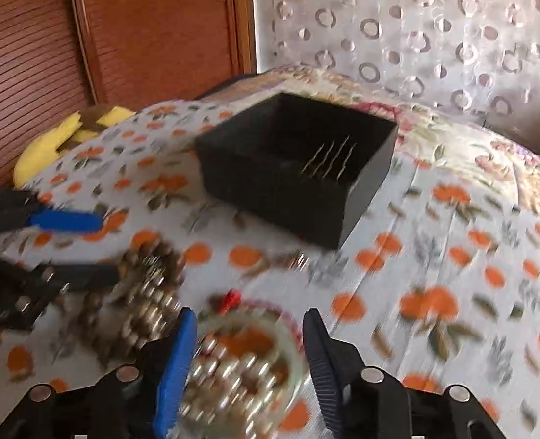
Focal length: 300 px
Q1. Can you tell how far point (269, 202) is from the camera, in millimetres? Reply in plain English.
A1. Measured from the camera, point (269, 202) is 215 mm away.

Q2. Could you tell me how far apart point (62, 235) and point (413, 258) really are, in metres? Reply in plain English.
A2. Straight-line distance, point (62, 235) to point (413, 258): 0.295 m.

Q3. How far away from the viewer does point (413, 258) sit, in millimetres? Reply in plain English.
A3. From the lens, point (413, 258) is about 204 mm away.

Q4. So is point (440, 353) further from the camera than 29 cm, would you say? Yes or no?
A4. No.

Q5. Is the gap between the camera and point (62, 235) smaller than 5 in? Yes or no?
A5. No.

